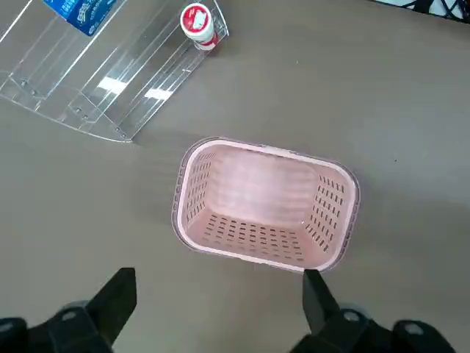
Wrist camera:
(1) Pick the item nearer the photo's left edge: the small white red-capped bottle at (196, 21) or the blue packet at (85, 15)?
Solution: The blue packet
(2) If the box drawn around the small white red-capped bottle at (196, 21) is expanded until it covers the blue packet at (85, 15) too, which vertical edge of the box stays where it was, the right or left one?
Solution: Right
